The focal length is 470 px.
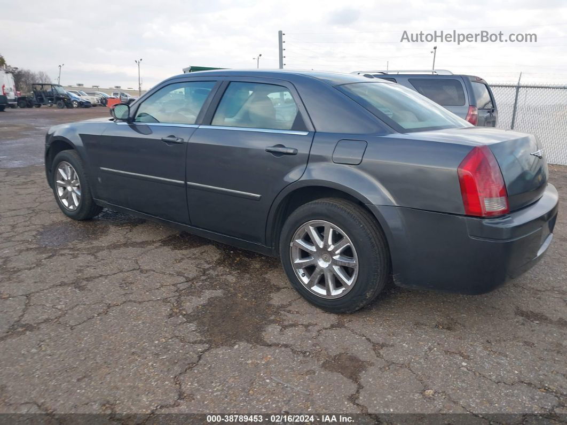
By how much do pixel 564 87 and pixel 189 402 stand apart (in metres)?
11.1

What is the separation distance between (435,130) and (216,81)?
1730 mm

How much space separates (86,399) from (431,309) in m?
2.15

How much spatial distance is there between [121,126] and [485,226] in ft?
10.6

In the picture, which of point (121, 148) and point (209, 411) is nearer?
point (209, 411)

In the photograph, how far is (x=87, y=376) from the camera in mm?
2367

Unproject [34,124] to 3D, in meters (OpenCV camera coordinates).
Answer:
(-9.72, -3.44, 18.22)

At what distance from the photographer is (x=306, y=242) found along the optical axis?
10.1 feet

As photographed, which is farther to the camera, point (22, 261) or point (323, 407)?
point (22, 261)

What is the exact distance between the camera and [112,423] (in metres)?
2.05

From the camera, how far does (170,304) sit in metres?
3.14

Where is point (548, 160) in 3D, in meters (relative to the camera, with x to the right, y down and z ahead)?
(6.17, -1.22, 10.89)

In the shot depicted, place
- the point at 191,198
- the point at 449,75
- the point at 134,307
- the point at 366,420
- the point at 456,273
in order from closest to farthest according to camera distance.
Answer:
the point at 366,420 < the point at 456,273 < the point at 134,307 < the point at 191,198 < the point at 449,75

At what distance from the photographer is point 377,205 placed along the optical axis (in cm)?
271

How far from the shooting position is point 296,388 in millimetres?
2287

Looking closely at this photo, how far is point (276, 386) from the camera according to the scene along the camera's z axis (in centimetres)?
230

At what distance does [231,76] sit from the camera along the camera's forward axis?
3631 mm

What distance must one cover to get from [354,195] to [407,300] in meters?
0.96

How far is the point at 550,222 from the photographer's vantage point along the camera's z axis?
2.96m

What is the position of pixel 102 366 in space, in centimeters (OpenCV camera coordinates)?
(-95, 81, 245)

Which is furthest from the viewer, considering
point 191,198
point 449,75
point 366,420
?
point 449,75

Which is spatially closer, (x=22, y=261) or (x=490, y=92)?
(x=22, y=261)

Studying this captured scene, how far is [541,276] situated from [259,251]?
223cm
